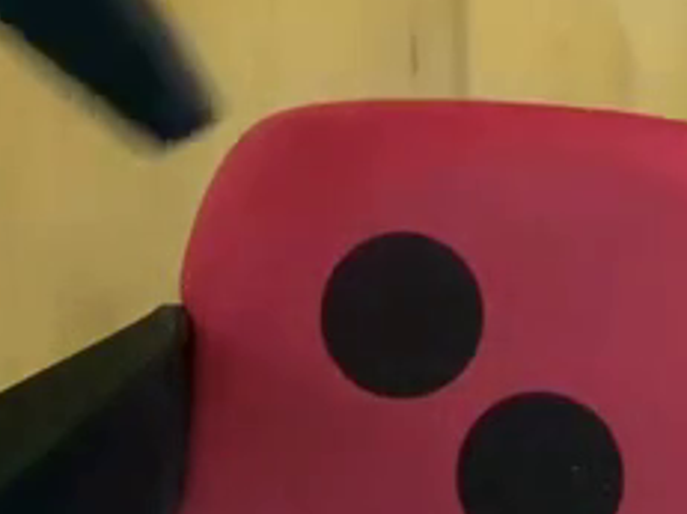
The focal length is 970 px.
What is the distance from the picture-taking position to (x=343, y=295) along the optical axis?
0.103 m

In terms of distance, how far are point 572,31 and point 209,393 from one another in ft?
0.505

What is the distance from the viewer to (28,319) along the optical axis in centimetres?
21.3

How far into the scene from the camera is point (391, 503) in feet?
0.335

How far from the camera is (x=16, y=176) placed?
21.6cm

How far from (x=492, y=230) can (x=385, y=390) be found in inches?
0.79

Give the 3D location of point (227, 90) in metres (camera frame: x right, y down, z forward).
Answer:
(-0.025, -0.038, 0.219)

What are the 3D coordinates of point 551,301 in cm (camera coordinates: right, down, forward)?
(2.2, 0.5, 10.1)

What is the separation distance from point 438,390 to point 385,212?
1.9 cm

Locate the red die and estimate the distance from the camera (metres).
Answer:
(518, 447), 0.101 metres

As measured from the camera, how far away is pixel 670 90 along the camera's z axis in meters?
0.224

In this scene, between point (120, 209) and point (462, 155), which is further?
point (120, 209)

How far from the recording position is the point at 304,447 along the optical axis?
4.06 inches

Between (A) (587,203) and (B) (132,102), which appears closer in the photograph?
(B) (132,102)

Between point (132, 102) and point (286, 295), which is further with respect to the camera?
point (286, 295)

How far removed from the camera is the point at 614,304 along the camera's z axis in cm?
10.0

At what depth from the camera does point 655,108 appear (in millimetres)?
224
